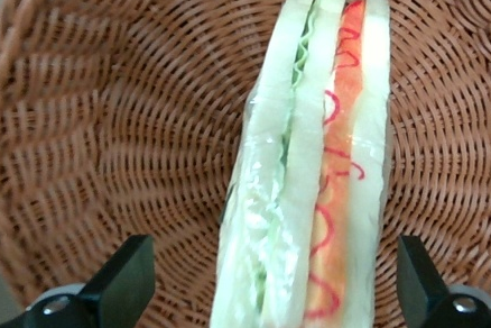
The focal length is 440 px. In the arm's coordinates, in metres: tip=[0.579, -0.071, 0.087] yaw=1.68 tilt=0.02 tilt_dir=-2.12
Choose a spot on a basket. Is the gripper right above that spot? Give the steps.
Basket: pixel (85, 88)
Going straight down, the gripper lands at: (279, 244)
Offset right in the image ≈ -0.103 m
Offset up in the image ≈ 0.053 m
Image right, in the arm's axes = (cos(yaw), sin(yaw)) = (cos(1.68), sin(1.68)) = (-0.109, 0.994)
Image up, in the arm's axes = (-sin(yaw), cos(yaw)) = (-0.994, -0.109)
Move = offset right × image right + offset up × image up = -0.103 × (-0.109, 0.994) + 0.053 × (-0.994, -0.109) = (-0.041, -0.108) m
Target = tip + move = (0.579, -0.071) + (-0.041, -0.108) = (0.538, -0.179) m
Length of the move = √((-0.041)² + (-0.108)²) = 0.116 m
Lined up (within 0.02 m)? 0.116 ≥ 0.02, so no
